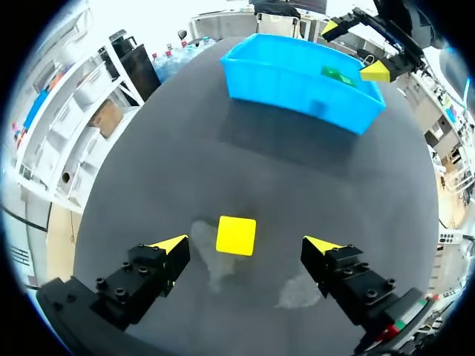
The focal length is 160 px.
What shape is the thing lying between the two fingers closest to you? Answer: Square, like a cube
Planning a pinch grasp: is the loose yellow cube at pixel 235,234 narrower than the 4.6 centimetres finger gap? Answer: Yes.
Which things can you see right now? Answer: I can see a yellow cube, a blue bin with something green in it, a dark grey table, white shelves, and grippers with yellow tips.
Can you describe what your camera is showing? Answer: My open gripper is over a dark grey table with a yellow cube between its fingers, while a blue bin sits at the far side near another gripper with yellow tips.
